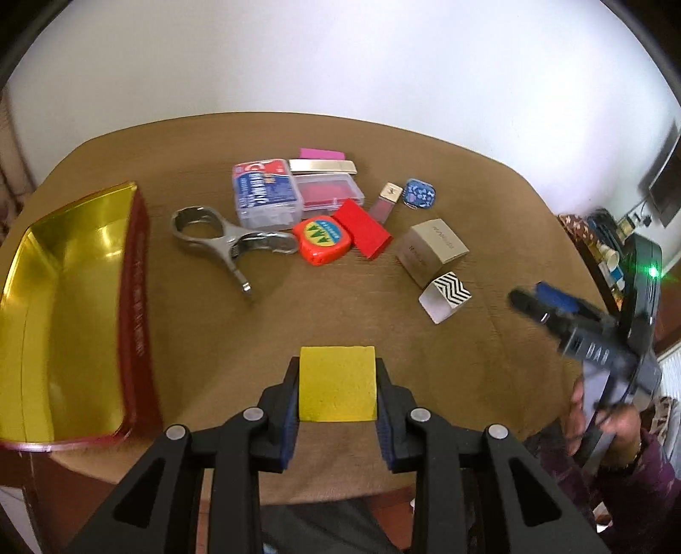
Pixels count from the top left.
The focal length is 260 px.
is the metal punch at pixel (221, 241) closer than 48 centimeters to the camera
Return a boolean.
True
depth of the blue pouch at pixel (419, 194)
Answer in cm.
About 30.3 centimeters.
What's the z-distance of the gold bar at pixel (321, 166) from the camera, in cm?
About 29.1 centimeters.
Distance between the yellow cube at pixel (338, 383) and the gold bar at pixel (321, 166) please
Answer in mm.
About 269 millimeters.
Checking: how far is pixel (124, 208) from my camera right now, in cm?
About 20.4 centimeters.
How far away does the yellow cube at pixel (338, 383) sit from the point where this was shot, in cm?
About 9.5 centimeters.
